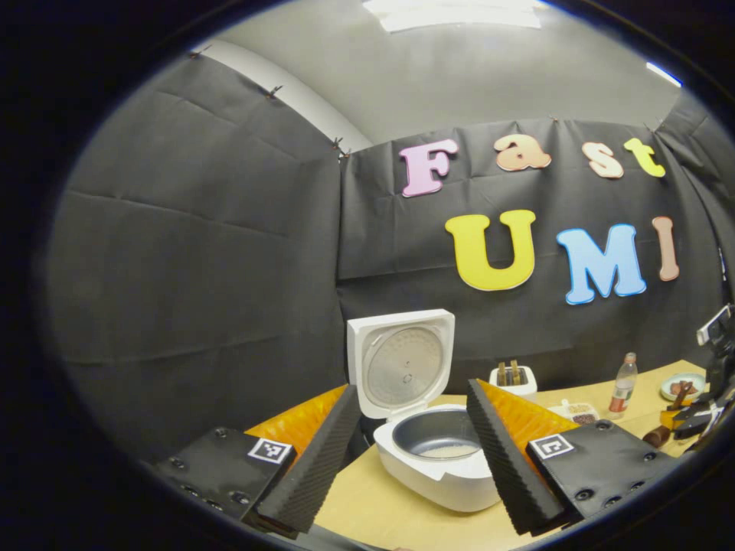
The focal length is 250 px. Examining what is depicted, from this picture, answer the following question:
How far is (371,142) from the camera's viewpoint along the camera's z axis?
113.20 inches

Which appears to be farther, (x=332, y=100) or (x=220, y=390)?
(x=332, y=100)

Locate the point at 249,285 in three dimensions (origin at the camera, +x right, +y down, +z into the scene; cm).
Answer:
(-39.5, 3.6, 74.4)

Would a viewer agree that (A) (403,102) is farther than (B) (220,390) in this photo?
Yes

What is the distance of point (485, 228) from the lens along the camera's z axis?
0.848 meters

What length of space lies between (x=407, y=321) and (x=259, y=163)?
33.44 inches

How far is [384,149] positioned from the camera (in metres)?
1.227

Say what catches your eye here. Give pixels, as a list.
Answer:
- white rice cooker (449, 478)

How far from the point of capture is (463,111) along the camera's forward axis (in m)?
1.914

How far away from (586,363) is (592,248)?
50.2 cm

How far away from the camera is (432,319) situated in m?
0.506

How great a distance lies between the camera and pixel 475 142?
955 mm

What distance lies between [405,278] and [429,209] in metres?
0.359

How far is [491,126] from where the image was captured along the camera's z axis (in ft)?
3.035

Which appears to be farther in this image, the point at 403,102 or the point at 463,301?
the point at 403,102

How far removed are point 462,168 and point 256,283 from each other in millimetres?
1012

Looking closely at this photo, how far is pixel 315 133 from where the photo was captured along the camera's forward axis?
113.3cm

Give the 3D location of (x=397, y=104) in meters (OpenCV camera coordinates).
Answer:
(0.218, -2.138, 2.056)
